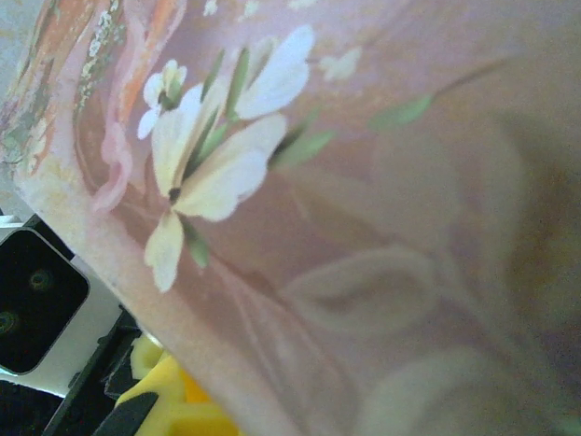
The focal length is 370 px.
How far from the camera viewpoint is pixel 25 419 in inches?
6.97

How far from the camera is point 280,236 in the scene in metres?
0.062

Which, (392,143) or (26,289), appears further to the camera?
(26,289)

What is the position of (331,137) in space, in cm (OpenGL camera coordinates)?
(0.7, 1.4, -6.3)

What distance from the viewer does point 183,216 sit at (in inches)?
2.92

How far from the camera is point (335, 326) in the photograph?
5.6cm

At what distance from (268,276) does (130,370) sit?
0.104 meters

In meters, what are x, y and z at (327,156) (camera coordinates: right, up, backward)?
(0.006, 0.011, -0.062)

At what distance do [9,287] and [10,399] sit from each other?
84 mm

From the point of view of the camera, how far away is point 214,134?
0.250 ft

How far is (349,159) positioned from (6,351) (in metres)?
0.141

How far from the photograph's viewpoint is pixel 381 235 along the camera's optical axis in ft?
0.182

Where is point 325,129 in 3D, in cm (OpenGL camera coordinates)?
(0.6, 1.6, -6.4)

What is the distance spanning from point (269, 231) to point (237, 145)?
20 mm

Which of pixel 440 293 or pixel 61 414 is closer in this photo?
pixel 440 293

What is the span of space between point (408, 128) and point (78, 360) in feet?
0.516

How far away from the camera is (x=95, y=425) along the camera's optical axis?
0.142 meters

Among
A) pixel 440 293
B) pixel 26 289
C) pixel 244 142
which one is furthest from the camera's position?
pixel 26 289

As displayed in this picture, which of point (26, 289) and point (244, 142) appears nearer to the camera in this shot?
point (244, 142)

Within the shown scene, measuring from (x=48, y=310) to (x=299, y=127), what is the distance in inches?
5.14

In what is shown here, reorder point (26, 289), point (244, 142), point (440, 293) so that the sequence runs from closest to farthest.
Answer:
point (440, 293), point (244, 142), point (26, 289)

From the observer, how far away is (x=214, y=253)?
6.7 cm

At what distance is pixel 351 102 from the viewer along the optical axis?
0.063m
